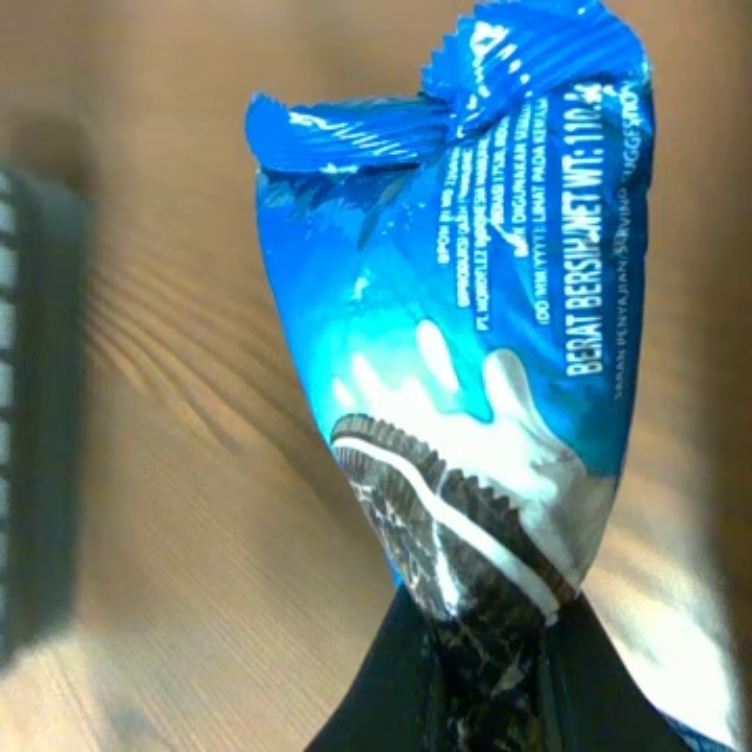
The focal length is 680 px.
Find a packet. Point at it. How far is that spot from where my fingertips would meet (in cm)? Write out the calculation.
Where the fingertips would meet: at (470, 622), depth: about 9.5 cm
Packet: at (452, 199), depth: about 7.3 cm
Forward = object depth - fingertip depth = 7.3 - 9.5 = -2.2 cm
Right of the fingertips: about -0.2 cm
Down from the fingertips: about -5.4 cm
Straight-line distance = sqrt(forward^2 + right^2 + down^2) = sqrt((-2.2)^2 + (-0.2)^2 + (-5.4)^2) = 5.8 cm
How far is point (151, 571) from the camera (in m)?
0.370
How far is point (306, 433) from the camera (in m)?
0.259
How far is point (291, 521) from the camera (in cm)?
26.9
